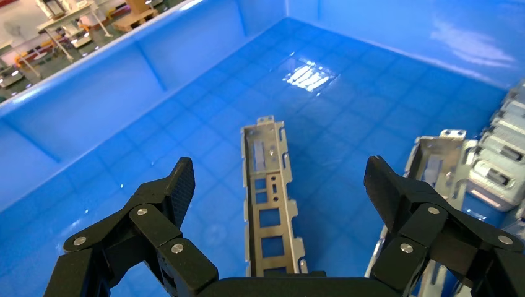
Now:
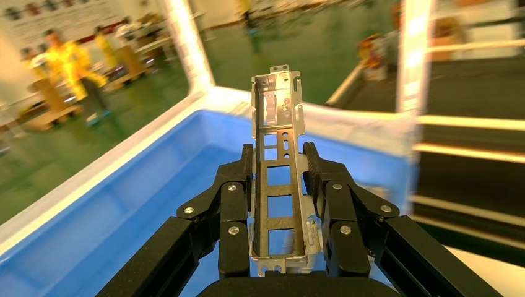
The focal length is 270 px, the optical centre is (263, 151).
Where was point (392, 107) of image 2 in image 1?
out of view
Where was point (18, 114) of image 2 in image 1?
[105, 13]
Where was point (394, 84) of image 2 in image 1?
out of view
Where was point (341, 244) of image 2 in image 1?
on the gripper
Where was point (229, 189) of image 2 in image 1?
on the gripper
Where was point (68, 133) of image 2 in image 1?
hidden
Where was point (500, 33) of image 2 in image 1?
out of view
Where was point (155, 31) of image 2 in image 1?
out of view
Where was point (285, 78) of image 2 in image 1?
moved
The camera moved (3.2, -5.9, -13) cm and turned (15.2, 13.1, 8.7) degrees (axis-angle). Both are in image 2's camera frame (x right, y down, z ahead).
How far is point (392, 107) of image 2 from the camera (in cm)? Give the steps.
Same point in image 1: out of view, so can't triangulate
Depth by eye ≈ 110.1 cm
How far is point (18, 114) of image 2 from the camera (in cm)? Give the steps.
Same point in image 1: (105, 13)
Lens distortion: small
Corrected for the turn = (105, 13) rotated by (-15.2, -13.1, -8.7) degrees = (11, 109)
Parallax in x = 11 - 18 = -7 px, too small to triangulate
Depth by eye ≈ 423.0 cm
